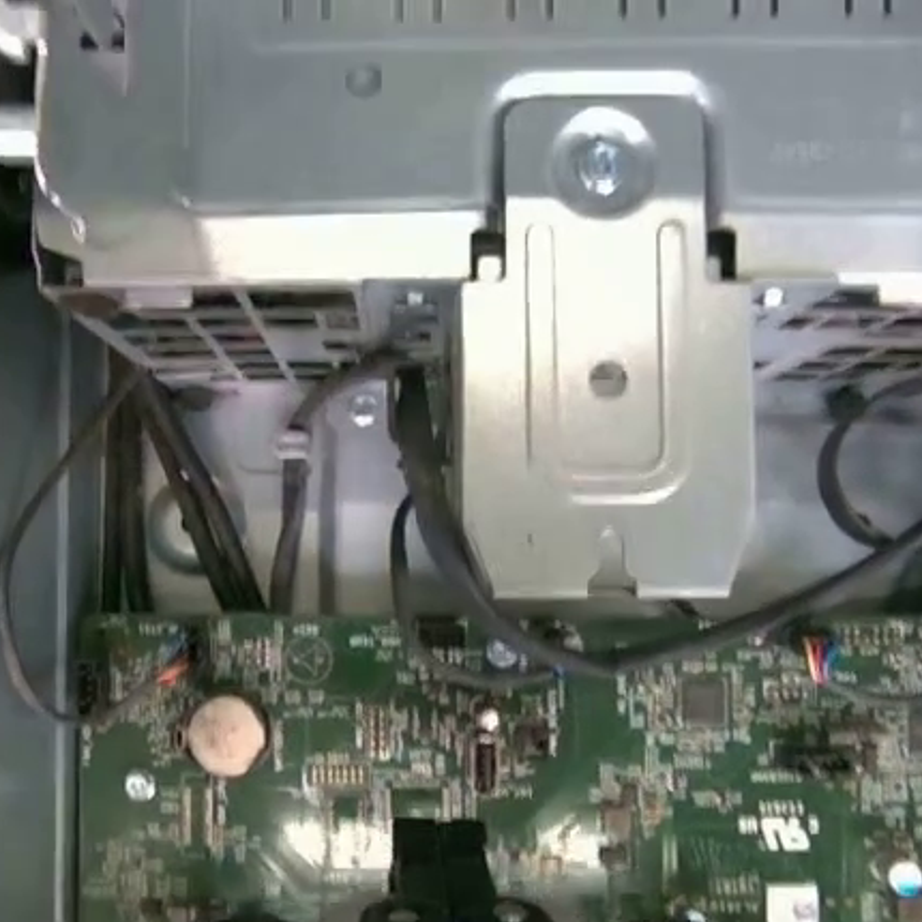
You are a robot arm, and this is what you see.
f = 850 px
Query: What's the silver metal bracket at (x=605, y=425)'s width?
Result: 48 mm.
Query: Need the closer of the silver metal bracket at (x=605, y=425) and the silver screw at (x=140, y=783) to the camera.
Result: The silver metal bracket.
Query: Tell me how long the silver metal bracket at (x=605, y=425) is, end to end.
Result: 86 mm.
